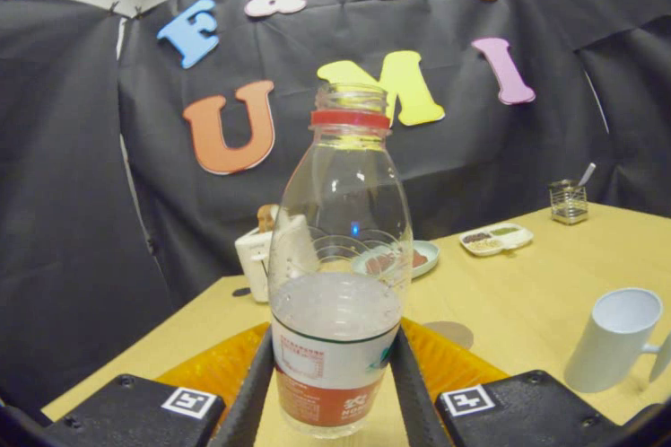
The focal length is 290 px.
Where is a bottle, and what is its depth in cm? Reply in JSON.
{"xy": [340, 271], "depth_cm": 10.4}
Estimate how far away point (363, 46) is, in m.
0.827
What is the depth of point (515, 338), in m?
0.285
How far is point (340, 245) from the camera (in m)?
0.103
